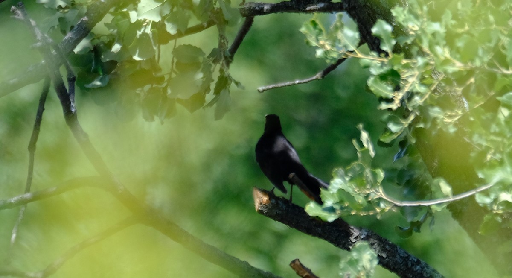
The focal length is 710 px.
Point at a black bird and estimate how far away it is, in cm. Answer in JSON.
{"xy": [284, 162], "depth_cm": 126.5}
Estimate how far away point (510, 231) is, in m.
0.939
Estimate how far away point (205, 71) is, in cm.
104.9
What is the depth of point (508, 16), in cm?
78.1
